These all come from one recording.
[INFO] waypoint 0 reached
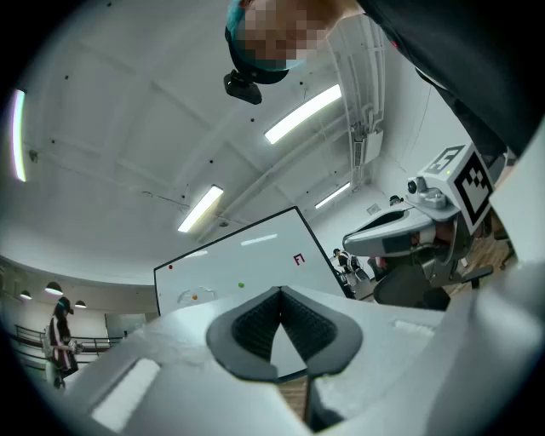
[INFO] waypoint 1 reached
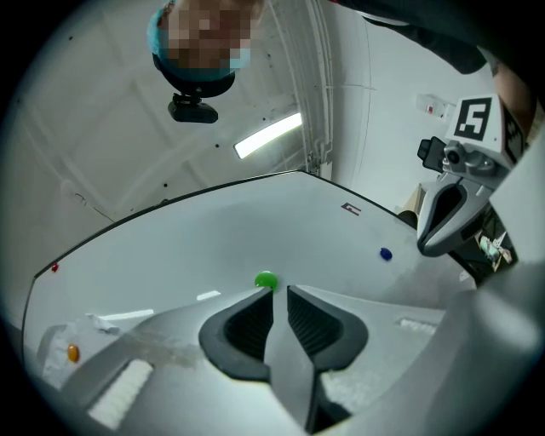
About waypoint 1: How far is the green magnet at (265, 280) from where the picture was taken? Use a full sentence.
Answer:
Measured from the camera, the green magnet at (265, 280) is 0.5 ft away.
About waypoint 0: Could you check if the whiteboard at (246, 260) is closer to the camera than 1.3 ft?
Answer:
nope
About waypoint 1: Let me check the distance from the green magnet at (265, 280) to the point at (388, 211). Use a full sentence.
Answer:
The actual distance between the green magnet at (265, 280) and the point at (388, 211) is close to 1.6 ft.
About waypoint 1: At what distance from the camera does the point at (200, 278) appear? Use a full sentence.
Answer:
The camera sees the point at (200, 278) at a depth of 0.5 ft.
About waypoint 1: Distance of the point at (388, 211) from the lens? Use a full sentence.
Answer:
The distance from the camera to the point at (388, 211) is 1.2 ft.
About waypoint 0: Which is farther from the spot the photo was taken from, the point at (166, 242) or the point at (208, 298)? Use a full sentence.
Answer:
Seen from the camera, of the point at (166, 242) and the point at (208, 298) the further one is the point at (166, 242).
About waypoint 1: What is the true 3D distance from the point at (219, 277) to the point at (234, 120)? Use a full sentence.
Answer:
In the real scene, the point at (219, 277) and the point at (234, 120) are separated by 8.5 ft, point to point.
